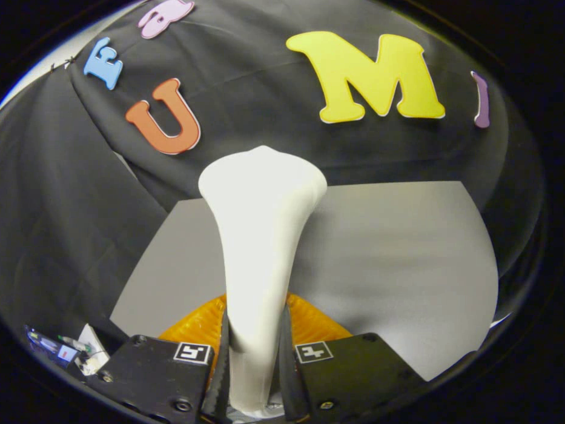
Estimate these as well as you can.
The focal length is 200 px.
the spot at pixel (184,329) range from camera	0.075 metres.
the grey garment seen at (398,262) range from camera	0.172 metres.
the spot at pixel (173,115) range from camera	0.456 metres.
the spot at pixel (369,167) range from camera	0.532 metres.
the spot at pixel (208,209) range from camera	0.325 metres.
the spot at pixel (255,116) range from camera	0.468 metres.
